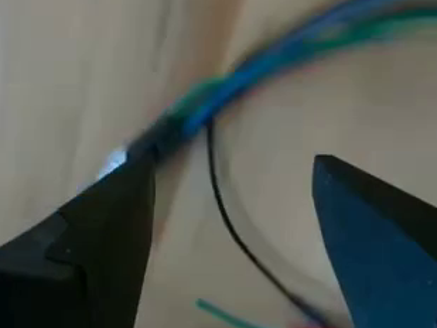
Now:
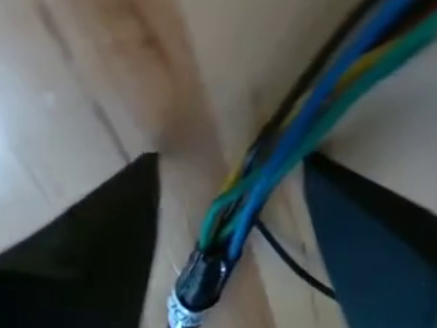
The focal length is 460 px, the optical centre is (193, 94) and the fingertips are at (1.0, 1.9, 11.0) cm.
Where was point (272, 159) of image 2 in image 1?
[251, 71]
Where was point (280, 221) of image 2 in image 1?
[226, 133]
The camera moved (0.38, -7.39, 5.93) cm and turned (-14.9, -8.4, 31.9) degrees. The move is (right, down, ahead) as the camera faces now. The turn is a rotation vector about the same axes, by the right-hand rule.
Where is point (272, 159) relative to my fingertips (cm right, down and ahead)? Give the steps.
Match in image 1: (251, 71)
Lens distortion: small
With the camera's turn undone = (251, 71) rotated by (14.9, 8.4, -31.9) degrees = (266, -99)
Parallax in y = -99 - 159 = -258 px
Pixels from centre = -99 - 94 = -193 px
Depth = (focal length * move down - pixels from centre * move ahead) / parallax = (460 * (-7.39) - (-193) * 5.93) / (-258) = (-3399.4 - (-1144.49)) / (-258) = -2254.91 / (-258) = 8.7 cm
Right of the camera = (x - centre x) * depth / focal length = (272 - 193) * 8.7 / 460 = 1.5 cm
Down from the camera = (y - centre y) * depth / focal length = (159 - 94) * 8.7 / 460 = 1.2 cm
Offset = (right, down, depth) - fingertips = (1.5, 1.2, 8.7) - (1.0, 1.9, 11.0) = (0.5, -0.7, -2.3) cm
Is that point where the fingertips would close? maybe
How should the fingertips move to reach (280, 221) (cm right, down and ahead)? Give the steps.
Match in image 1: (226, 133)
Lens distortion: small
With the camera's turn undone = (226, 133) rotated by (14.9, 8.4, -31.9) degrees = (276, -26)
Parallax in y = -26 - 221 = -247 px
Pixels from centre = -26 - 94 = -120 px
Depth = (focal length * move down - pixels from centre * move ahead) / parallax = (460 * (-7.39) - (-120) * 5.93) / (-247) = (-3399.4 - (-711.6)) / (-247) = -2687.8 / (-247) = 10.9 cm
Right of the camera = (x - centre x) * depth / focal length = (280 - 193) * 10.9 / 460 = 2.1 cm
Down from the camera = (y - centre y) * depth / focal length = (221 - 94) * 10.9 / 460 = 3.0 cm
Offset = (right, down, depth) - fingertips = (2.1, 3.0, 10.9) - (1.0, 1.9, 11.0) = (1.1, 1.1, -0.1) cm
Is that point where the fingertips would close? maybe
